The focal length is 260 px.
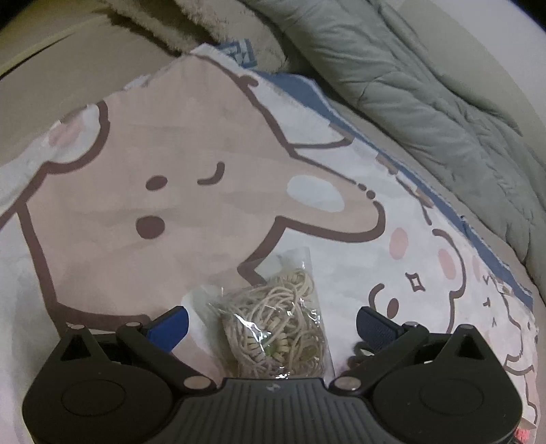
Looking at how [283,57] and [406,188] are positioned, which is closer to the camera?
[406,188]

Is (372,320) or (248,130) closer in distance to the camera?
(372,320)

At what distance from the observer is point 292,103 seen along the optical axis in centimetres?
30.7

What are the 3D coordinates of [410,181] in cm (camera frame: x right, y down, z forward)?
(20.9, -10.2, 33.6)

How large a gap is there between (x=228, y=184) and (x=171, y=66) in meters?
0.197

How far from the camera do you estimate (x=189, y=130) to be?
24.7 centimetres

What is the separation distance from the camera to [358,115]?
1.462 ft

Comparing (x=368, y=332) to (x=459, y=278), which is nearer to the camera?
(x=368, y=332)

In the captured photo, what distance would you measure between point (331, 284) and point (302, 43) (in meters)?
0.433

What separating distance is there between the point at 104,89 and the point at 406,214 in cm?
45.5

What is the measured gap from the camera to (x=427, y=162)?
17.73 inches

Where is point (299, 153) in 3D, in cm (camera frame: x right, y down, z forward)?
(3.2, -11.4, 28.9)

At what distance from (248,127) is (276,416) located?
295 mm

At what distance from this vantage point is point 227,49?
31.5cm

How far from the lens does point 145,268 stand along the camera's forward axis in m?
0.173

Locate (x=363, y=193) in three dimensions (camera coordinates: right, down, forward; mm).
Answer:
(111, -67, 291)

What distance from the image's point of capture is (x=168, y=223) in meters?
0.198

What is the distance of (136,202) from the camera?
7.68 inches

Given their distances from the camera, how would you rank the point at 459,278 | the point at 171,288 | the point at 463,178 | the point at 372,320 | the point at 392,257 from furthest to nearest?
the point at 463,178, the point at 459,278, the point at 392,257, the point at 171,288, the point at 372,320

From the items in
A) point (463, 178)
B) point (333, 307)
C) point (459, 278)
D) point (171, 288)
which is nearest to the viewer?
point (171, 288)

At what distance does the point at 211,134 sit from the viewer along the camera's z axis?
25.6cm

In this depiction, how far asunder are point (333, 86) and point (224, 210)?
1.271 ft

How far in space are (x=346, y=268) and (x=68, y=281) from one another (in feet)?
0.796
